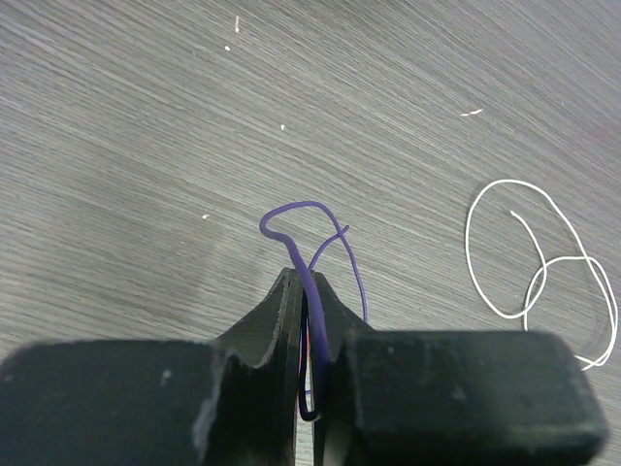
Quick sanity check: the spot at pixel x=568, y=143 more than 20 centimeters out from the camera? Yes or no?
yes
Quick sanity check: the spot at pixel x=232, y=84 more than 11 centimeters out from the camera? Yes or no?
yes
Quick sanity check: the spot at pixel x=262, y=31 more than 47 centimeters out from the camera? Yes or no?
no
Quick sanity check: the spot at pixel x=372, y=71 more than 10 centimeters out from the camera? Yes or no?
yes
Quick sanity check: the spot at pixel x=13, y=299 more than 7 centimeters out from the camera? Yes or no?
yes
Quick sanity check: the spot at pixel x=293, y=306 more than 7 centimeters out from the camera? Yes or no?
yes
